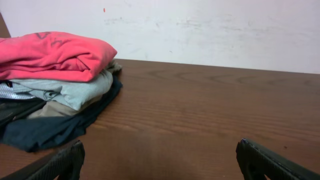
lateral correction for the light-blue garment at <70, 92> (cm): left 14.6
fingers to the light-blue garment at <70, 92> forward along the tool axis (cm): 16.2
